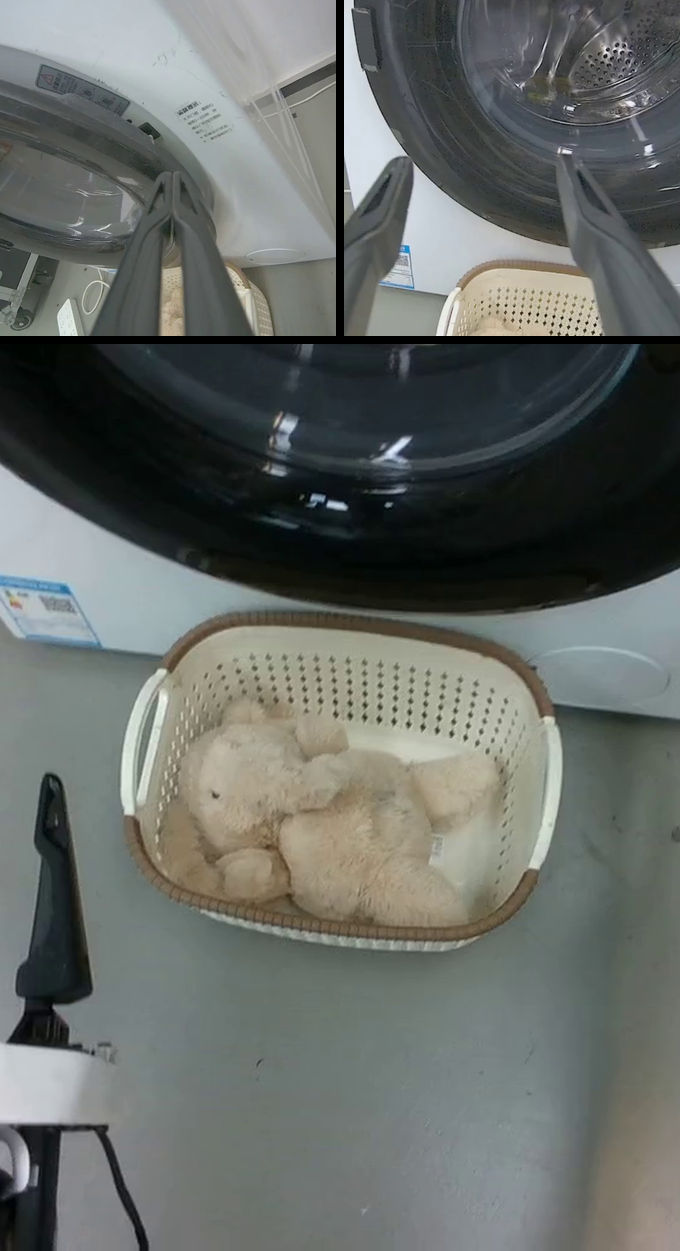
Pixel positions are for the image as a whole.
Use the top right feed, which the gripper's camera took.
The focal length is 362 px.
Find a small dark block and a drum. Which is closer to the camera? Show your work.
Small dark block: at (364, 41), depth ≈ 34.3 cm
Drum: at (638, 44), depth ≈ 39.4 cm
Comparison: 34.3 < 39.4
Closer: small dark block
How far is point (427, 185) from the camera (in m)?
0.483
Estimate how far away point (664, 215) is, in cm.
39.7
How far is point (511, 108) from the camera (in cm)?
44.0
